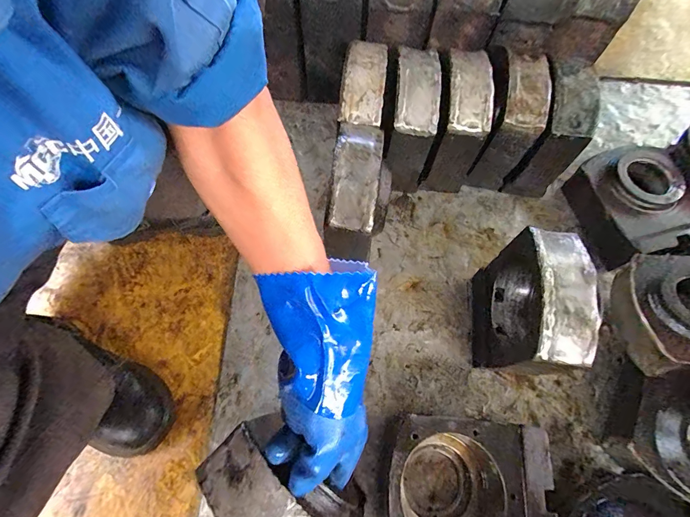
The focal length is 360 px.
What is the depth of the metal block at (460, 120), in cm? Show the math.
Edge pixels: (477, 51), (448, 192)
Physical size: about 23.0 cm
Size in pixels = sqrt((477 - 448)^2 + (192 - 51)^2) = 144 px
Depth = focal length * physical size / size in pixels = 360 * 23.0 / 144 = 57.5 cm
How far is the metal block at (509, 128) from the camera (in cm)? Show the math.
Edge pixels: (525, 54), (496, 190)
Physical size: about 22.3 cm
Size in pixels = sqrt((525 - 496)^2 + (190 - 54)^2) = 139 px
Depth = focal length * physical size / size in pixels = 360 * 22.3 / 139 = 57.8 cm
